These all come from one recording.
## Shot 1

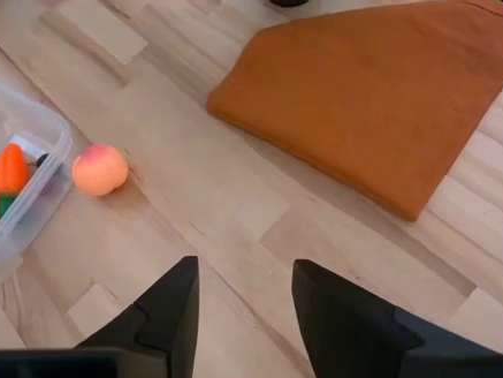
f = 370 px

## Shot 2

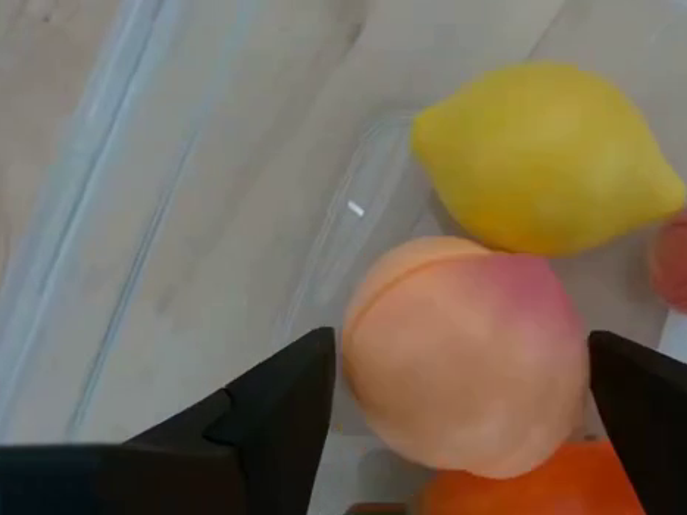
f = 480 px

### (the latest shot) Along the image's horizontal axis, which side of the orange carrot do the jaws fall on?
Left.

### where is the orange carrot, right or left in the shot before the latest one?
Left.

